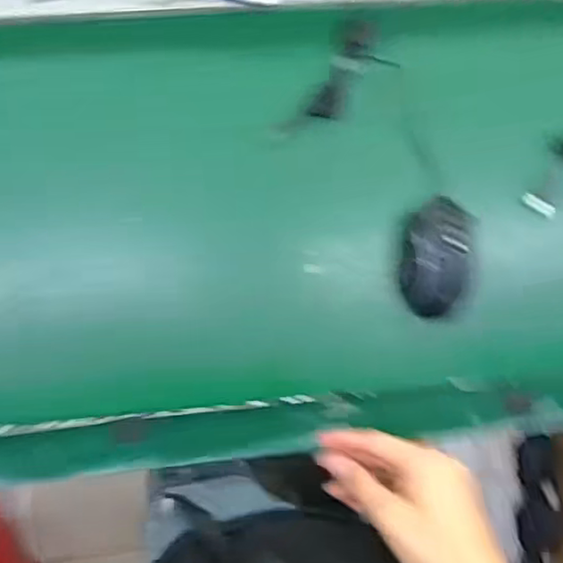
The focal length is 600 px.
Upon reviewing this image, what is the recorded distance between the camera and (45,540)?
3.965ft

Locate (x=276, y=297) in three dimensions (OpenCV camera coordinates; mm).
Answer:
(-9, 15, 609)

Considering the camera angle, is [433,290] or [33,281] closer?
[33,281]

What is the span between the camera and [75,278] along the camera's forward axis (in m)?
0.54

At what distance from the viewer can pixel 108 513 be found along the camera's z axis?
128.4cm

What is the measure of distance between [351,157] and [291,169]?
6.0 cm

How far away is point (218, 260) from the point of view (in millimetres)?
591

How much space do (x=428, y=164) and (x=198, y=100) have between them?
24.8 cm

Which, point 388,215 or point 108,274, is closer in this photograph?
point 108,274

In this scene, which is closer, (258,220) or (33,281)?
(33,281)

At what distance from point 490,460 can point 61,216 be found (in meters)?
1.00

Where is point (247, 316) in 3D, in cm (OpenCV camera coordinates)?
(-3.7, 3.4, 60.2)

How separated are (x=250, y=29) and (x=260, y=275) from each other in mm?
236

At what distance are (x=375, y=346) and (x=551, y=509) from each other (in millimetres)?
791

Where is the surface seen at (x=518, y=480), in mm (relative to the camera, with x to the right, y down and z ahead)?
(425, 368, 1250)

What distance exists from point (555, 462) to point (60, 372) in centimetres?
101.1

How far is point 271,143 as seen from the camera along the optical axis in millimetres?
589

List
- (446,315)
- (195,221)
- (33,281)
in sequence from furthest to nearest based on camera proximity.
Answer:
(446,315)
(195,221)
(33,281)

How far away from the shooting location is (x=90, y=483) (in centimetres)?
127.8

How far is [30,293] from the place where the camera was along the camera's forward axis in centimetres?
52.8

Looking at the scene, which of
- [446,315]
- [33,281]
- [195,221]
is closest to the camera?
[33,281]

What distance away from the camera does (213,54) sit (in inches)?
22.09

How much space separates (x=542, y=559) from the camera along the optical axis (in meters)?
1.23
